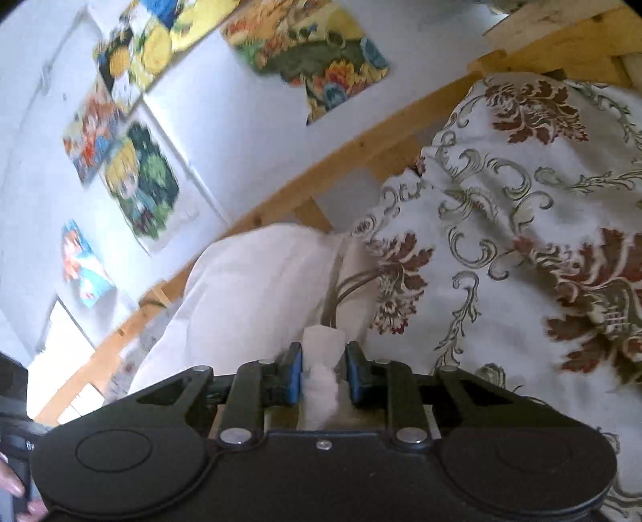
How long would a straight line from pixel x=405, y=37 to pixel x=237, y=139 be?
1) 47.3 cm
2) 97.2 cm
1
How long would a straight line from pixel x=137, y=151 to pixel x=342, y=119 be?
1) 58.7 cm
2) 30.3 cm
1
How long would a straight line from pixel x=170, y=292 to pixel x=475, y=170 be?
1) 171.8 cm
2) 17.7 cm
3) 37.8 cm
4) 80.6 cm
4
